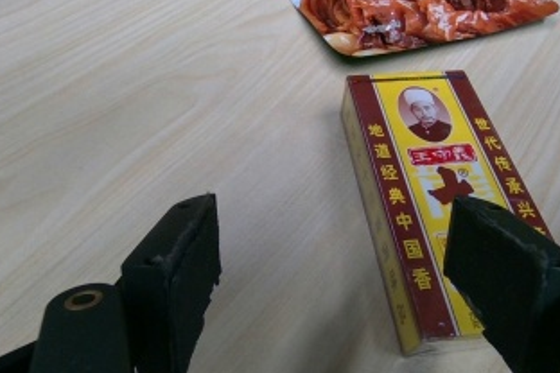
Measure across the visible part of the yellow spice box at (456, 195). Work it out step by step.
Actual span ≈ 6.1 cm
Opposite edges: (366, 219), (519, 179)
Apparent span = √((519 - 366)² + (219 - 179)²) = 158 px
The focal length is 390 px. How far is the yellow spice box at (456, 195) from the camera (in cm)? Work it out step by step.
Depth = focal length × actual span / apparent span = 390 × 6.1 / 158 = 15.1 cm
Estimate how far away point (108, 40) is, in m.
0.221
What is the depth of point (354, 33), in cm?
22.2
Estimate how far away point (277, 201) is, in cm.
16.9
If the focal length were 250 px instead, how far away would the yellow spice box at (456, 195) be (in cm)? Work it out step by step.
Depth = focal length × actual span / apparent span = 250 × 6.1 / 158 = 9.7 cm
